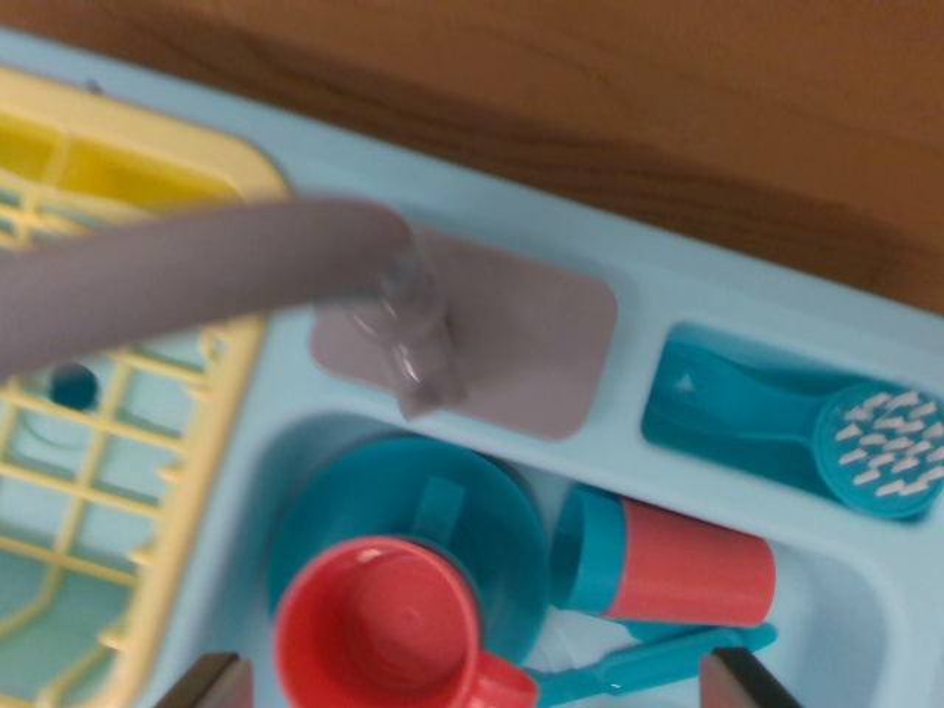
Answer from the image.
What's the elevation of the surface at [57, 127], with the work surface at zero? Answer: 104 millimetres.
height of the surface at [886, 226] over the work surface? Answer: 0 millimetres.
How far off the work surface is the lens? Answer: 374 millimetres.
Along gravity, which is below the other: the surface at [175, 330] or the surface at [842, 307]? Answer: The surface at [842, 307].
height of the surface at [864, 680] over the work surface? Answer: 87 millimetres.
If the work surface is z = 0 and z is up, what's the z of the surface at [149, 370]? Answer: 50 millimetres.
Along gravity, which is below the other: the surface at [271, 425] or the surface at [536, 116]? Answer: The surface at [536, 116].
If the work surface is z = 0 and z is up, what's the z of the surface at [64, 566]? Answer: 51 millimetres.
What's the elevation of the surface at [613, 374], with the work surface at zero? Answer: 103 millimetres.
